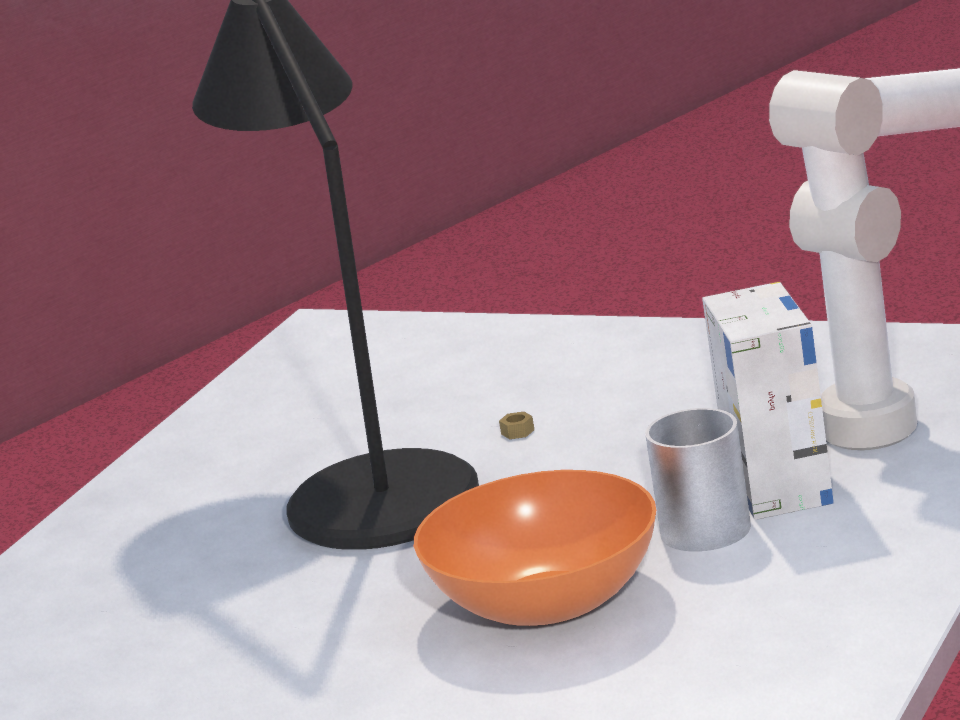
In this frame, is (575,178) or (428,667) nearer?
(428,667)

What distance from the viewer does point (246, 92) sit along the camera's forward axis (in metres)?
2.136

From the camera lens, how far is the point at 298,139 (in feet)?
16.916

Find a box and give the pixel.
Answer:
(771, 396)

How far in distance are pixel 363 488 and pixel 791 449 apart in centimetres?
37.2

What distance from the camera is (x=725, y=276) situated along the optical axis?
16.312ft

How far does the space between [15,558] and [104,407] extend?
266.7cm

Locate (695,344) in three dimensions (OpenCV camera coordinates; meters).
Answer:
(0.197, -0.014, 2.408)

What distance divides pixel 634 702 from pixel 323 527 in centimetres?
39.5

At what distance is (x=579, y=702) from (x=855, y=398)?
43.5 centimetres

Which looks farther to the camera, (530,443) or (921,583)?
(530,443)

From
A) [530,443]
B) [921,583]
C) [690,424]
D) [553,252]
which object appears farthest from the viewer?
[553,252]

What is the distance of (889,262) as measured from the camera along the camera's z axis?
16.087 feet

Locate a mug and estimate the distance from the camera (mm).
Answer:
(698, 479), 2003 mm

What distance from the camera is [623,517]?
201.8 centimetres

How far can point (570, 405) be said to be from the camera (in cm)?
232.6

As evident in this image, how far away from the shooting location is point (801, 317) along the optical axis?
2.022 metres

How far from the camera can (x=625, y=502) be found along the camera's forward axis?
2018mm

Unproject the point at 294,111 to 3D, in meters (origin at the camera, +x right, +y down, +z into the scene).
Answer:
(-0.151, -0.202, 2.137)
